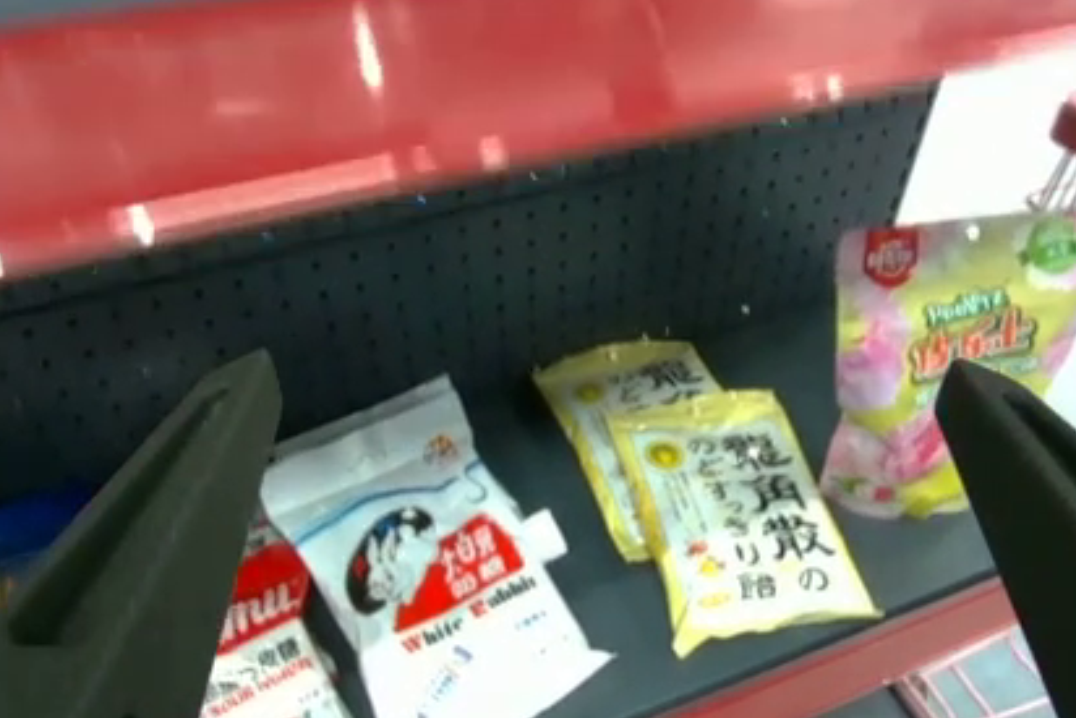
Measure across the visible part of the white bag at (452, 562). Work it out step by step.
True span ~ 12.4 cm
Edges: (343, 626), (521, 522)
Span in the image = sqrt((521 - 343)**2 + (626 - 522)**2) = 206 px
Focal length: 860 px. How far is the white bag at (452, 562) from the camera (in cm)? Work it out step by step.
Depth = focal length * true span / span in the image = 860 * 12.4 / 206 = 51.8 cm
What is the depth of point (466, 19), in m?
0.176
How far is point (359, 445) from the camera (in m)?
0.564
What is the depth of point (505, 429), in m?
0.651
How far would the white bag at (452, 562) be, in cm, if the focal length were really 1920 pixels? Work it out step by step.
Depth = focal length * true span / span in the image = 1920 * 12.4 / 206 = 115.6 cm
